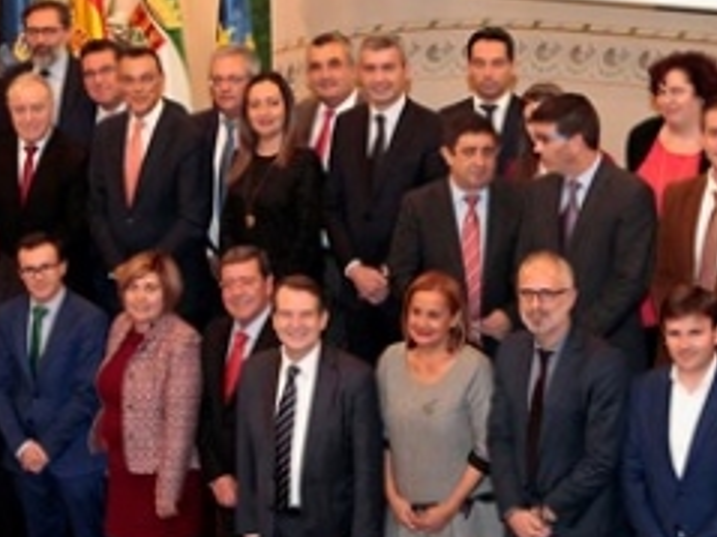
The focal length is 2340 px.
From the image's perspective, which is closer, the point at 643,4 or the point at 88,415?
the point at 88,415

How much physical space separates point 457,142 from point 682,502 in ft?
4.74

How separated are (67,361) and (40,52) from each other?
5.84 feet

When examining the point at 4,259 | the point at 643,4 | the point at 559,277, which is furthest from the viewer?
the point at 643,4

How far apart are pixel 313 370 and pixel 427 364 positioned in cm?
32

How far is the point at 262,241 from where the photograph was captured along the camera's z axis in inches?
291

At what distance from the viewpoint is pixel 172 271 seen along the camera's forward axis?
22.4 feet

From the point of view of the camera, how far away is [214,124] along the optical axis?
7.81 metres

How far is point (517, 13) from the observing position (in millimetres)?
11327

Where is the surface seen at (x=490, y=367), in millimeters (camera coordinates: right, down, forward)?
(360, 270, 6372)

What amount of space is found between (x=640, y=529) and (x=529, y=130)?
4.60 ft

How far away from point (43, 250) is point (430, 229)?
1.14m

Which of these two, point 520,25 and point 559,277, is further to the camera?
point 520,25

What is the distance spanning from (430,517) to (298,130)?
1894 mm

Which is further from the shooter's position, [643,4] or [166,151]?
[643,4]

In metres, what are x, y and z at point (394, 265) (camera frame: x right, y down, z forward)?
(0.11, -0.01, 7.08)

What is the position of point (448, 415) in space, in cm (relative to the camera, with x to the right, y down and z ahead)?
(24, 40, 632)

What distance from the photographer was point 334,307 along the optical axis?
759 cm

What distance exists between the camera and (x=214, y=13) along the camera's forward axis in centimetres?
1101

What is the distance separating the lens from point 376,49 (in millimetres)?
7435

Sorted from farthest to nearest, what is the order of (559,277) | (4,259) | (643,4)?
1. (643,4)
2. (4,259)
3. (559,277)

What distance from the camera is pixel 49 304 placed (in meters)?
7.00

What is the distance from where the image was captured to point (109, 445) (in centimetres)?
690
